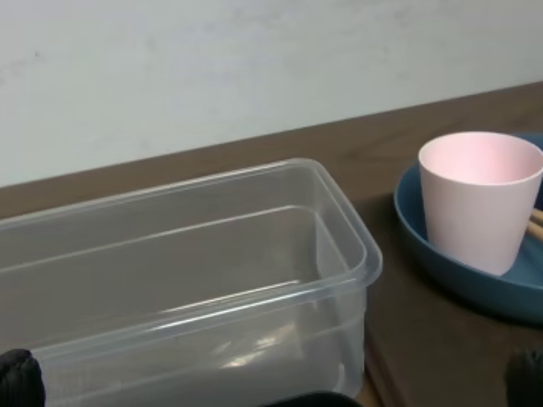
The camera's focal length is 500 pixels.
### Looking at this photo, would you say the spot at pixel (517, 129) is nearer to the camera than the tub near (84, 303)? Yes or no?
No.

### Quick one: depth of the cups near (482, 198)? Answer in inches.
Around 11.6 inches.

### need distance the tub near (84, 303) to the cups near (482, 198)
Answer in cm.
Around 27.3 centimetres.

